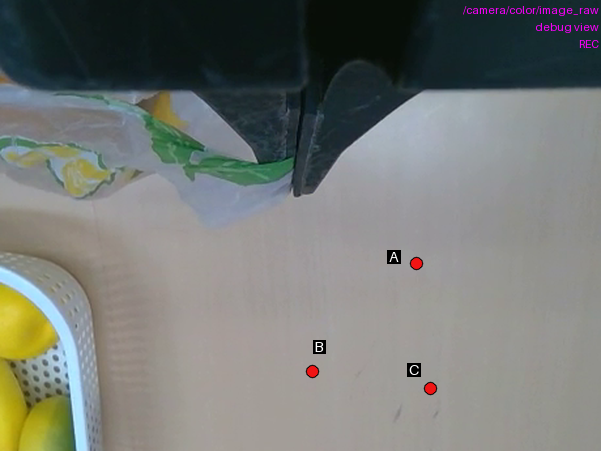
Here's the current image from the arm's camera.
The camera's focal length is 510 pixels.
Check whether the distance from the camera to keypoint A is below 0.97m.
Yes
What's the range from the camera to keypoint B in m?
0.450m
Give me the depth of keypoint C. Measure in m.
0.453m
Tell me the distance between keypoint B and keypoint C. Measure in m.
0.104m
